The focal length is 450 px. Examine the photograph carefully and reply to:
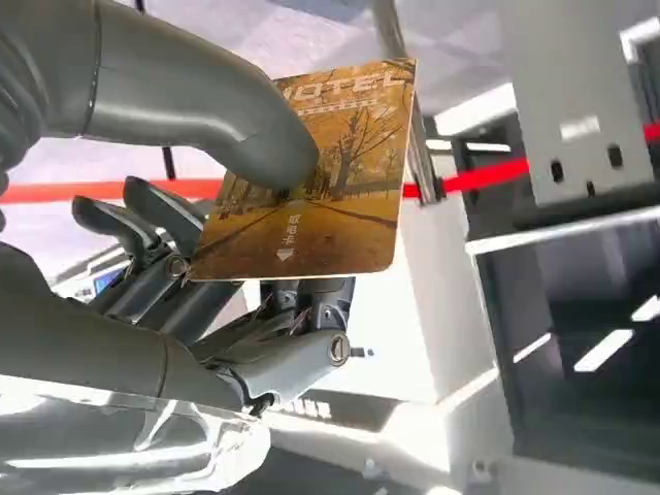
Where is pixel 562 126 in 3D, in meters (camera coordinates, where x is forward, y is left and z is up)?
(0.931, -0.473, 0.247)

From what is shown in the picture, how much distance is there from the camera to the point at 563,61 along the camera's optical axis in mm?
921

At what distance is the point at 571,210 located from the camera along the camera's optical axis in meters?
0.910

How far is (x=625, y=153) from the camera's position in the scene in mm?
878

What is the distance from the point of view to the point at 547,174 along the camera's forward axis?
3.112ft

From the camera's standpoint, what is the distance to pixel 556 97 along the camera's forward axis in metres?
0.934

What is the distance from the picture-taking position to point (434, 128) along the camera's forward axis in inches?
127.62

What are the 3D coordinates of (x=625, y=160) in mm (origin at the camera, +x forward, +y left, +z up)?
(878, -563, 167)

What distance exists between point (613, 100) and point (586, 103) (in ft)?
0.145

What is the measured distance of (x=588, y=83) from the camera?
2.957 feet

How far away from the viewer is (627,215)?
857 mm

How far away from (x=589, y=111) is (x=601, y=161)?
0.102 meters
